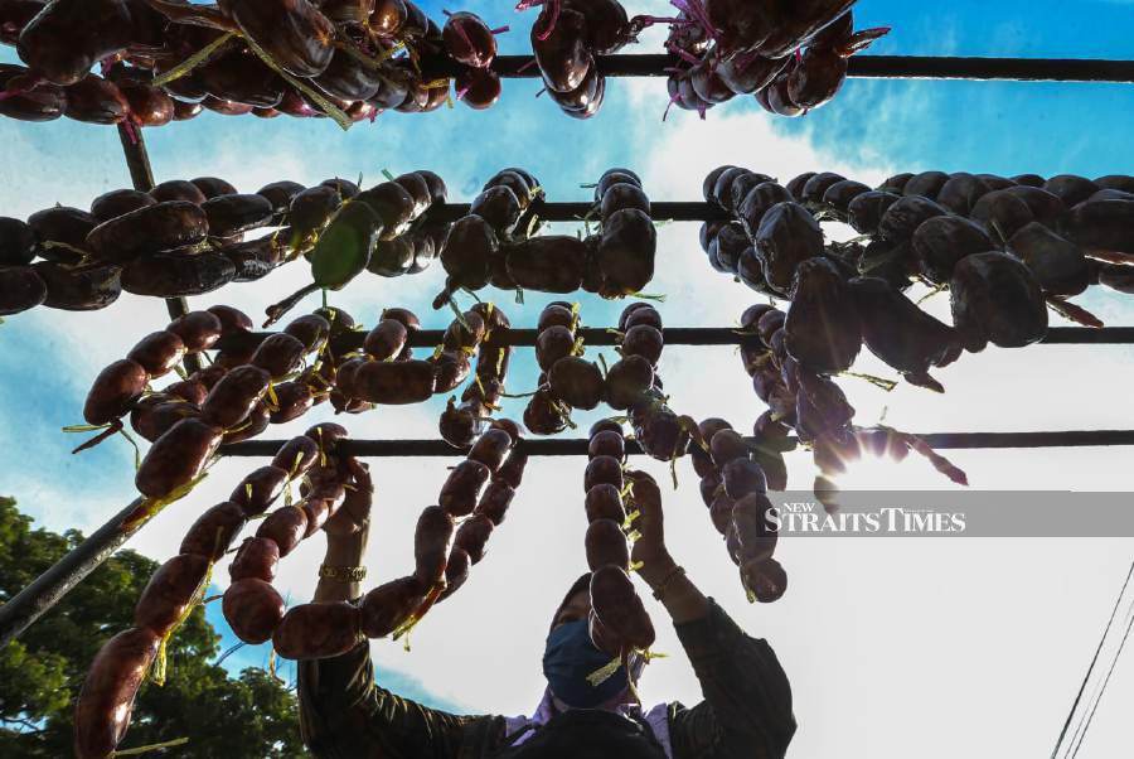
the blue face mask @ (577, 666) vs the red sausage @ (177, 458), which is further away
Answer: The more distant is the blue face mask.
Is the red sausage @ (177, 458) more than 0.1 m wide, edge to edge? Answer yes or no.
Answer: no
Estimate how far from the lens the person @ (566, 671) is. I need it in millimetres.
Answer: Its depth is about 1152 mm.
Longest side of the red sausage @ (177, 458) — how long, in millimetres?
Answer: I'd say 105 mm.
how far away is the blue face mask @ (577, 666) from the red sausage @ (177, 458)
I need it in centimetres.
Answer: That's roughly 64 cm.
